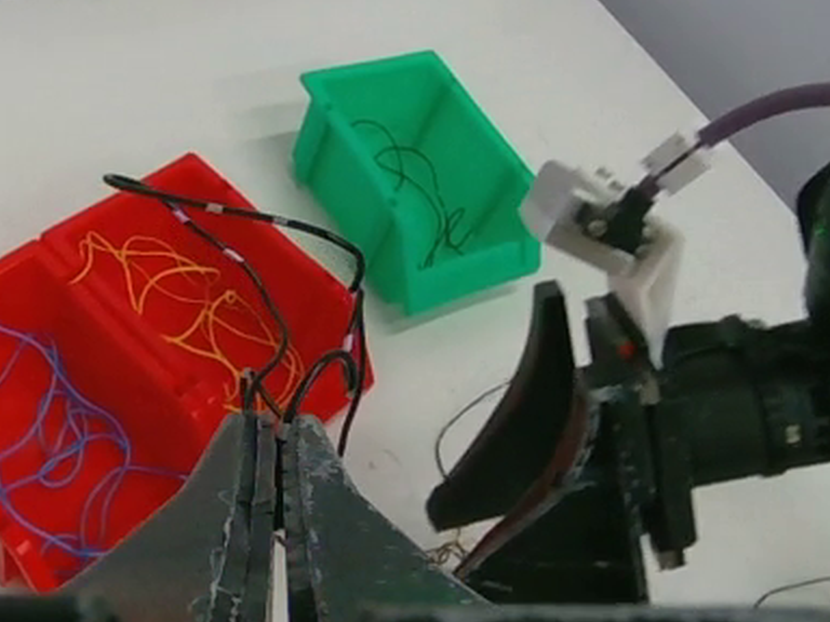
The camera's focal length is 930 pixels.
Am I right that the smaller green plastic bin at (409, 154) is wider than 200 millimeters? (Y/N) N
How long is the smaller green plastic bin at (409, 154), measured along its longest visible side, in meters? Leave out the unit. 0.191
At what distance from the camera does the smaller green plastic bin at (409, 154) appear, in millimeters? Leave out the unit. 732
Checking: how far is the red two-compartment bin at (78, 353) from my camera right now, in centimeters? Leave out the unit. 53.2
